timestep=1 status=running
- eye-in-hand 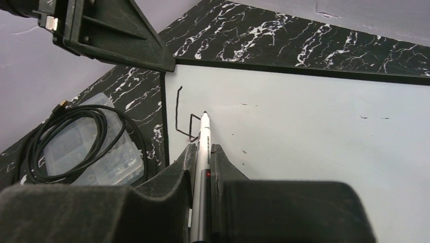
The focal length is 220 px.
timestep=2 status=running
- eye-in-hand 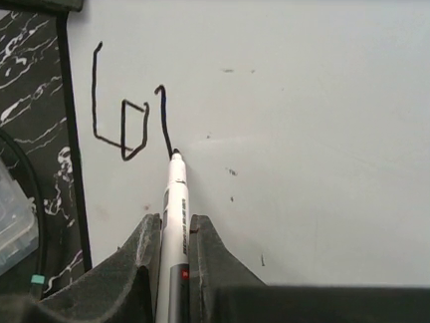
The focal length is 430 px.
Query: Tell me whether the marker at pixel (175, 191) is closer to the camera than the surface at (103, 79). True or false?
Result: True
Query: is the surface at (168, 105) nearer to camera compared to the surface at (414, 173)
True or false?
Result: False
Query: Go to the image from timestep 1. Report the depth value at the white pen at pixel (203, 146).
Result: 5.8 in
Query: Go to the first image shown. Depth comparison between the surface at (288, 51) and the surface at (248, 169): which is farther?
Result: The surface at (288, 51)
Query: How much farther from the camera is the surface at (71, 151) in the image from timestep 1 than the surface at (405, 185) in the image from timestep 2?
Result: 7.4 in
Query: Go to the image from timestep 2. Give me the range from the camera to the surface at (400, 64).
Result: 6.5 in
